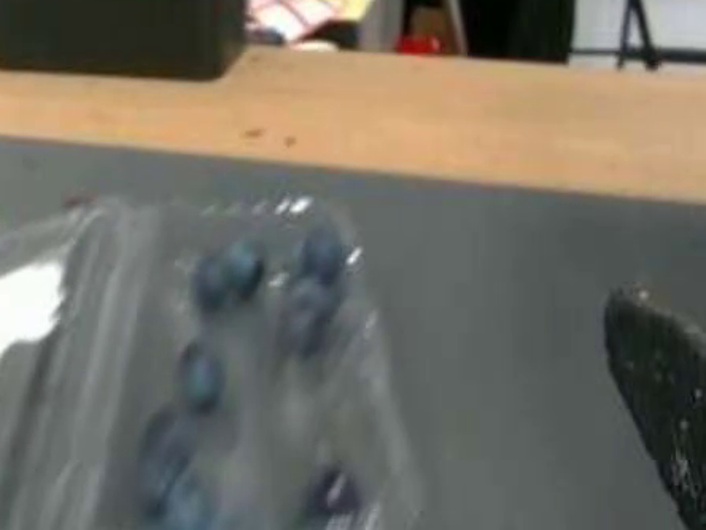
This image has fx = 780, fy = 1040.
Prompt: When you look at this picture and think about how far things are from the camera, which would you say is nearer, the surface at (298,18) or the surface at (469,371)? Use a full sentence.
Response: Comparing the surface at (298,18) with the surface at (469,371), the nearer to the camera is the surface at (469,371).

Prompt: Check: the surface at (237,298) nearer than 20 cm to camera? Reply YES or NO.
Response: NO

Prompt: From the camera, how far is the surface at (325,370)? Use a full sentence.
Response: Relative to the camera, the surface at (325,370) sits at a depth of 33.4 cm.

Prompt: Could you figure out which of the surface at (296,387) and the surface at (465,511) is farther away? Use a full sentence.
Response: Seen from the camera, of the surface at (296,387) and the surface at (465,511) the further one is the surface at (296,387).

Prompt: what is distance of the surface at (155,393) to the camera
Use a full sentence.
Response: In camera coordinates, the surface at (155,393) has a depth of 31.1 cm.

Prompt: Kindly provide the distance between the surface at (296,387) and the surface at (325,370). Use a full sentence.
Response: Measured in 3D, the distance from the surface at (296,387) to the surface at (325,370) is 1.7 cm.

